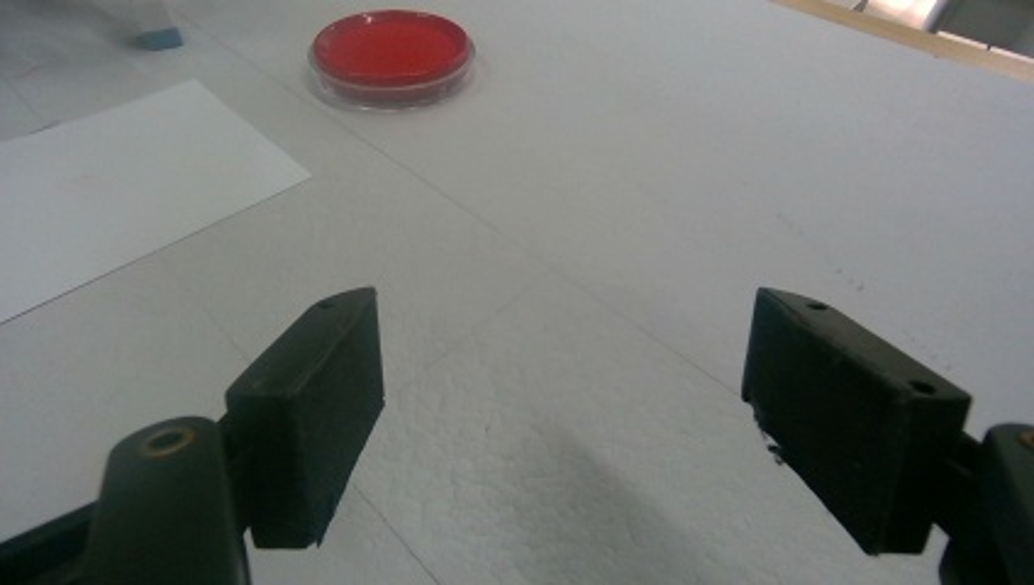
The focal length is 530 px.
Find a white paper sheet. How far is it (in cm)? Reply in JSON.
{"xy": [123, 179], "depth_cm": 20.3}
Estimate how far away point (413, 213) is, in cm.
19.8
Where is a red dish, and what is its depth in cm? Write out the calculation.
Location: (393, 54)
Edge pixels: (310, 57), (471, 57)
Apparent size = 471 − 310 = 161 px
Real size ≈ 7.5 cm
Distance from the camera = focal length × real size ÷ apparent size = 530 × 7.5 ÷ 161 = 24.7 cm
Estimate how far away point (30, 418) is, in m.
0.138
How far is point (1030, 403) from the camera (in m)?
0.156
